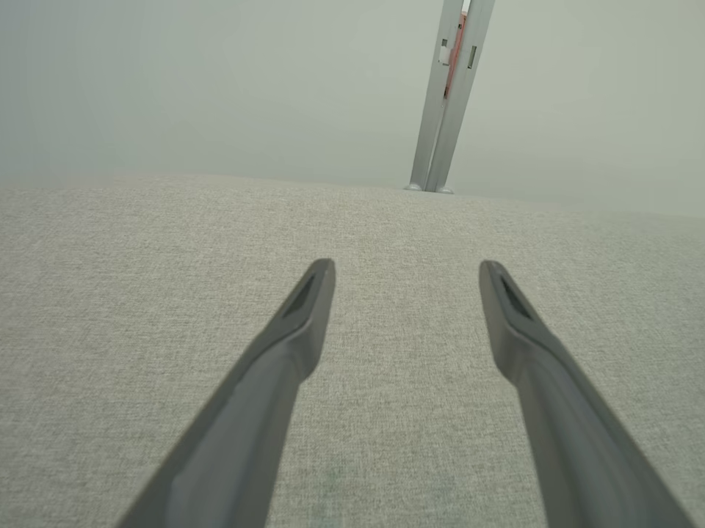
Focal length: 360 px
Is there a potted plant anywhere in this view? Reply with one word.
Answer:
No
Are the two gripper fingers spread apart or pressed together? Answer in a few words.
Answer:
Spread apart
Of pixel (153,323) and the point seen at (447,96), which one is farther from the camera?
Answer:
The point seen at (447,96)
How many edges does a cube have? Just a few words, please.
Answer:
Twelve edges
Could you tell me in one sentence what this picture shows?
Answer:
Two grey gripper fingers reach over a bare, speckled, pale grey surface, with a metal frame piece standing at the back against a plain pale background.
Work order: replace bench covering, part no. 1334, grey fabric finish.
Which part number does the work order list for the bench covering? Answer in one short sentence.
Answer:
The work order lists part number 1334.
